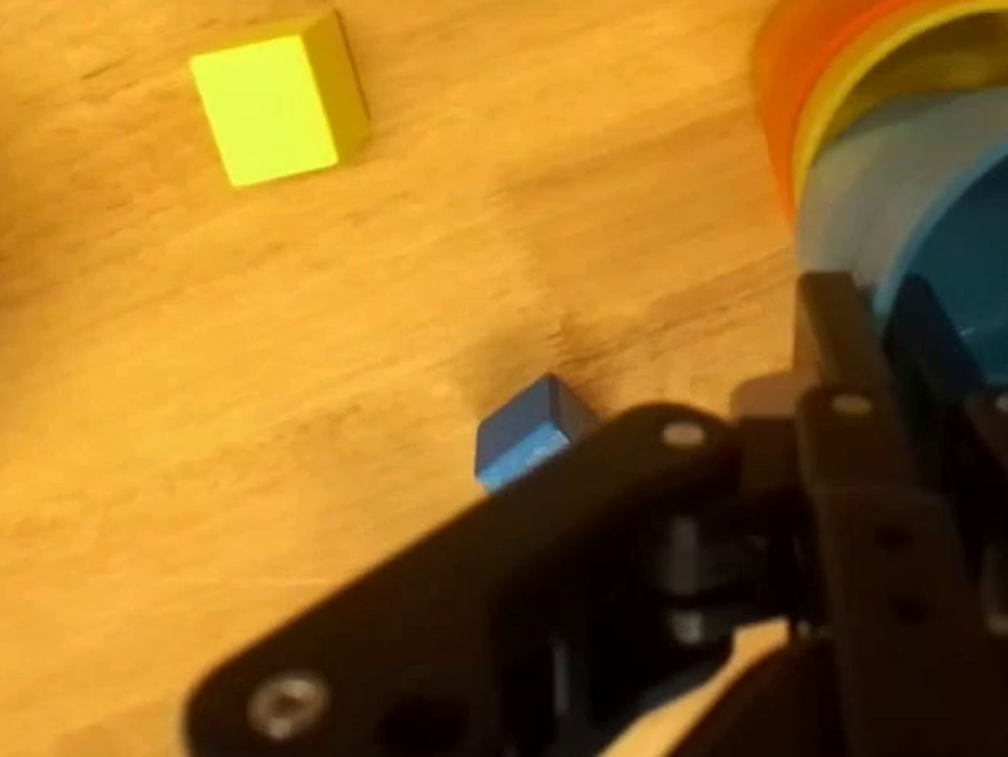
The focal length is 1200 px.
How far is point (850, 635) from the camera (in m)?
0.085
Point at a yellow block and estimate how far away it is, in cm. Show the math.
Location: (279, 88)
Opposite edges: (210, 128), (356, 79)
Size in the image = √((356 - 210)² + (128 - 79)²) = 154 px
Real size ≈ 3.9 cm
Distance = focal length · real size / size in the image = 1200 · 3.9 / 154 = 30.4 cm
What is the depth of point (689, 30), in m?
0.330
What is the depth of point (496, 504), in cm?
10.8
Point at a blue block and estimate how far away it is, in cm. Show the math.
Location: (540, 423)
Opposite edges: (475, 464), (577, 396)
Size in the image = √((577 - 475)² + (464 - 396)²) = 123 px
Real size ≈ 3.6 cm
Distance = focal length · real size / size in the image = 1200 · 3.6 / 123 = 35.1 cm
